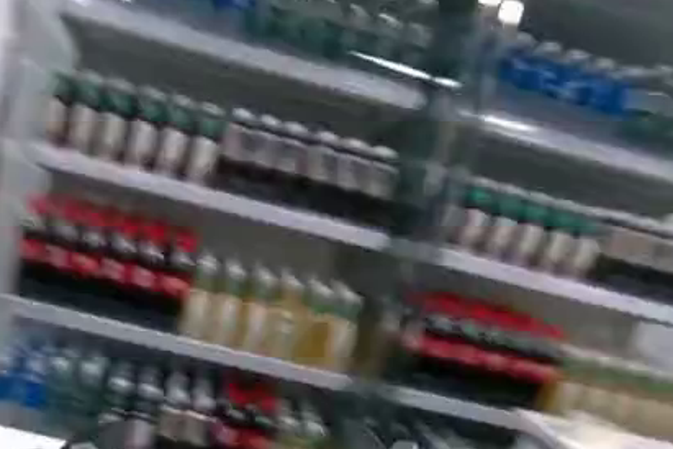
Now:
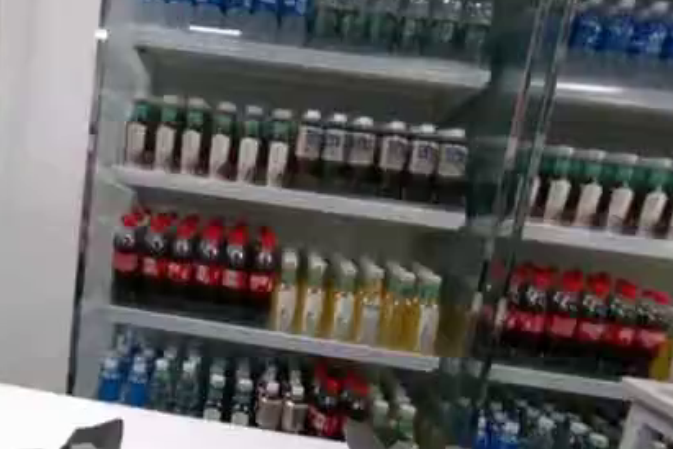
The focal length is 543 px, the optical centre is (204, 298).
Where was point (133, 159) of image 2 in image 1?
[48, 138]
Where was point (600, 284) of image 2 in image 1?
[502, 315]
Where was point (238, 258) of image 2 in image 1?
[154, 256]
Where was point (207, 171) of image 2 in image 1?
[128, 160]
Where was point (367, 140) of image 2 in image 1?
[298, 147]
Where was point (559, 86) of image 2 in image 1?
[486, 119]
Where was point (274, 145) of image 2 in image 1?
[201, 141]
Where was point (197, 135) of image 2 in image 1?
[119, 120]
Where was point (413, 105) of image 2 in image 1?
[345, 118]
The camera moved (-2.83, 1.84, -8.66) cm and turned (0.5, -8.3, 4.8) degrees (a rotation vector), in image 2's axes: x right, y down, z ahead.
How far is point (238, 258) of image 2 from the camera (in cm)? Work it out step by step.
In image 1: (154, 256)
Lens distortion: small
With the camera's turn undone = (154, 256) rotated by (-0.5, 8.3, -4.8) degrees = (230, 262)
Parallax in x = 230 - 238 = -8 px, too small to triangulate
Depth: about 139.2 cm
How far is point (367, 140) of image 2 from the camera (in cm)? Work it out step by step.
In image 1: (298, 147)
Lens distortion: small
With the camera's turn undone = (298, 147) rotated by (-0.5, 8.3, -4.8) degrees = (368, 136)
Parallax in y = 136 - 140 = -4 px, too small to triangulate
Depth: about 134.7 cm
